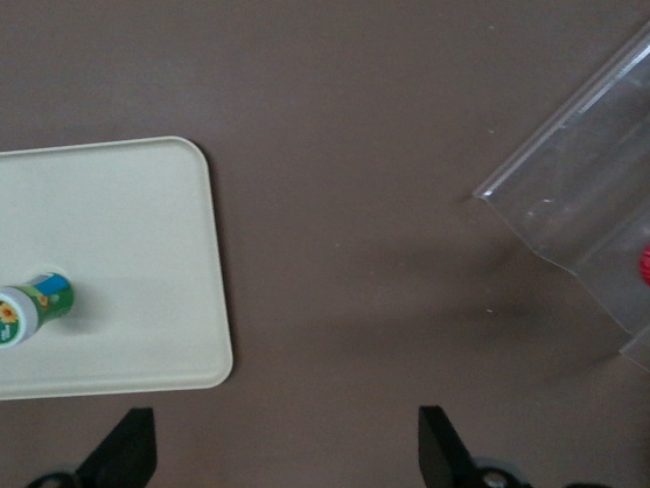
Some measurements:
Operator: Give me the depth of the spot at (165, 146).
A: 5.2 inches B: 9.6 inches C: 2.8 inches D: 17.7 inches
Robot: D
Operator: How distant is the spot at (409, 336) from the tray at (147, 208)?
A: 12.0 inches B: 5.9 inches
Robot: A
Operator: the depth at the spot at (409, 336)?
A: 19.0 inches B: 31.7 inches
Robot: A
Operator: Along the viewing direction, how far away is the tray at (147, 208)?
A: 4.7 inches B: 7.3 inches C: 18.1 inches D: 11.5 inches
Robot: C
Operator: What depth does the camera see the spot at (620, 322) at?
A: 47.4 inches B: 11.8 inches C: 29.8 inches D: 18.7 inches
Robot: D
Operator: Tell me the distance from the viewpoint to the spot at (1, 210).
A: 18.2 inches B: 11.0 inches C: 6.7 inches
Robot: A
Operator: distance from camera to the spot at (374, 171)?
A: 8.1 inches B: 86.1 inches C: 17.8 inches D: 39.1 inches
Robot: C
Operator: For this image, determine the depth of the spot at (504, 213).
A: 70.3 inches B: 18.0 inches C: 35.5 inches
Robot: B
